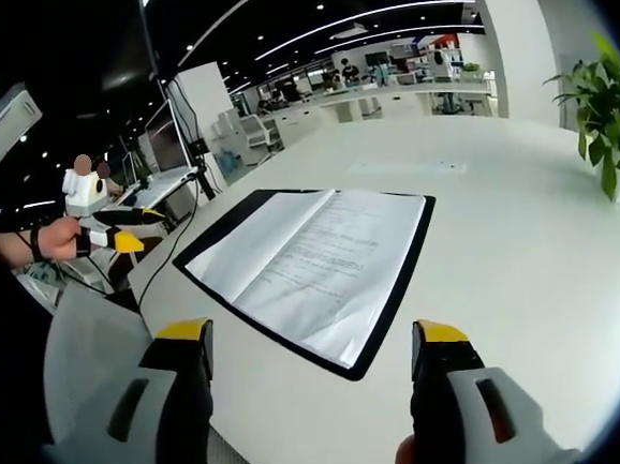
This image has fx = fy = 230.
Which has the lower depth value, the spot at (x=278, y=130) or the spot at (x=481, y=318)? spot at (x=481, y=318)
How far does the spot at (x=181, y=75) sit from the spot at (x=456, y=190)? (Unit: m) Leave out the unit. 5.084
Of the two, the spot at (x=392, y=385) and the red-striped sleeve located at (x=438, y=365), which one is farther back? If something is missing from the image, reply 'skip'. skip
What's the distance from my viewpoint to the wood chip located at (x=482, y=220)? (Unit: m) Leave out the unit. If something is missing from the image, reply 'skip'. skip
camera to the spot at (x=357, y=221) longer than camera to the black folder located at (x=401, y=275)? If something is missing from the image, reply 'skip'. Yes.
